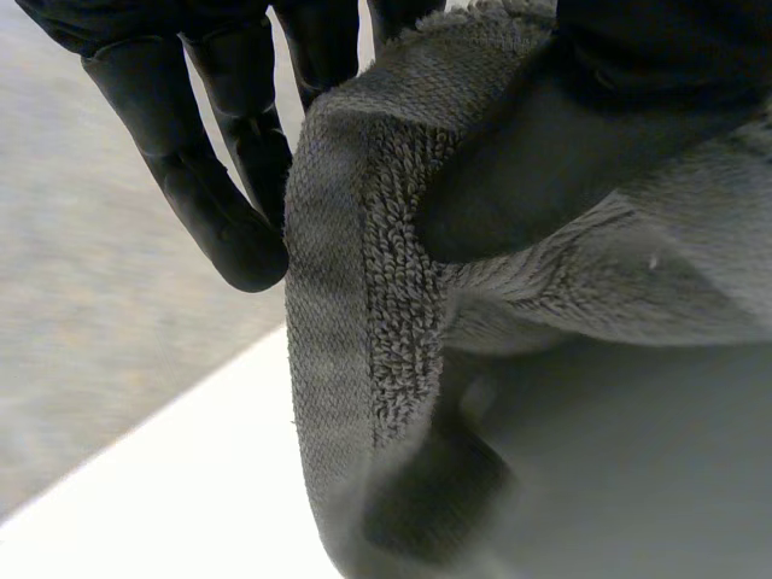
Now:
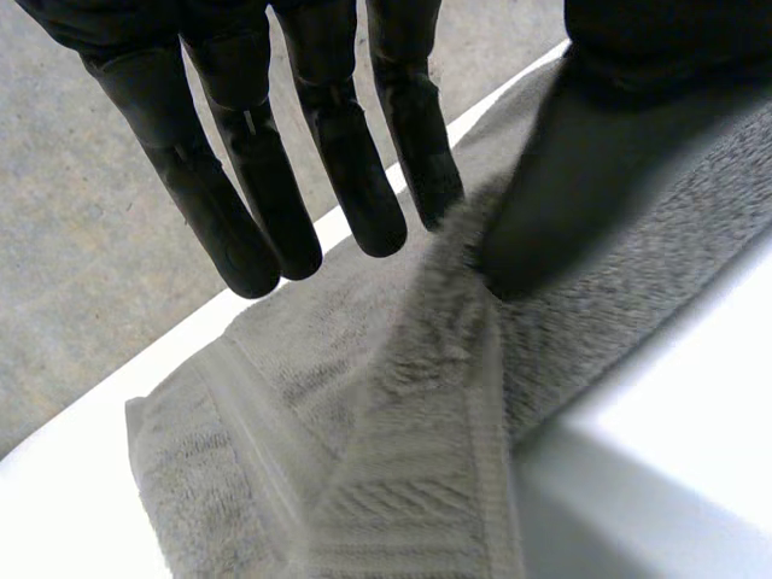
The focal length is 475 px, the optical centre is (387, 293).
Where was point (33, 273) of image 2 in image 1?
[17, 370]
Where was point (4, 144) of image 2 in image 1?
[2, 254]
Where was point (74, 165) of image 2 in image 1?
[65, 272]
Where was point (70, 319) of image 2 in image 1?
[48, 413]
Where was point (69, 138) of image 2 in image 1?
[63, 247]
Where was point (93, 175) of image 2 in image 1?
[82, 280]
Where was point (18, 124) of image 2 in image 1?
[17, 236]
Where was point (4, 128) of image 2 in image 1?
[3, 240]
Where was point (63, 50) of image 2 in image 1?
[65, 170]
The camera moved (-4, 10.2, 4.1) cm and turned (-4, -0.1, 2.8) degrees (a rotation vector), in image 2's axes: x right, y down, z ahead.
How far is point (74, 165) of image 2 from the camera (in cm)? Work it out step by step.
Match in image 1: (65, 272)
Lens distortion: small
With the camera's turn undone = (65, 272) rotated by (4, 0.1, -2.8) degrees = (63, 255)
Parallax in y = 255 - 165 = 90 px
Pixels from centre = 255 - 293 = -38 px
Depth = (focal length · move down - pixels from centre · move ahead) / parallax = (475 · 10.2 - (-38) · 4.1) / 90 = (4845 - (-155.8)) / 90 = 5000.8 / 90 = 55.6 cm
